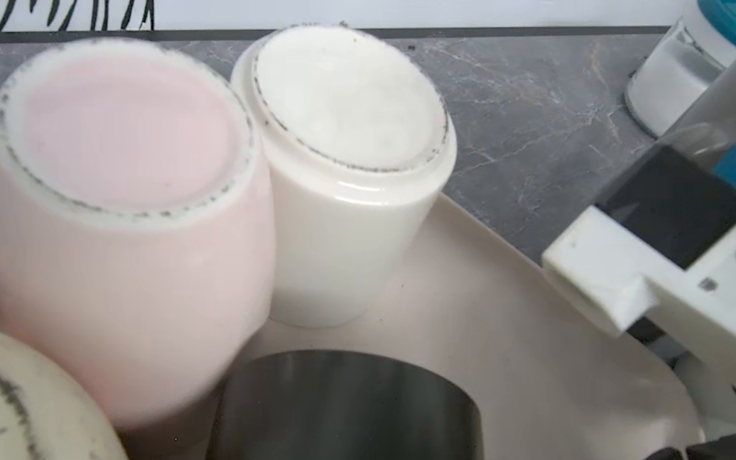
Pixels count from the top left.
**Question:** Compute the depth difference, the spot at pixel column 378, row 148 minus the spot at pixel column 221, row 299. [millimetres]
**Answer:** The spot at pixel column 378, row 148 is 48 millimeters farther back.

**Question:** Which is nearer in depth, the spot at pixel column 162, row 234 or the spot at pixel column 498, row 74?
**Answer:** Closer: the spot at pixel column 162, row 234

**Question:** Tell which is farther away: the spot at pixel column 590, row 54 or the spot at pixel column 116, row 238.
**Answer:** The spot at pixel column 590, row 54 lies farther out.

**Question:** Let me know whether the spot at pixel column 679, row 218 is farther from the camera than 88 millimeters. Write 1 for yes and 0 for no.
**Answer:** 1

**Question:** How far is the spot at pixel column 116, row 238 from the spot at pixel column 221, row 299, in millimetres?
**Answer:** Approximately 30 millimeters.

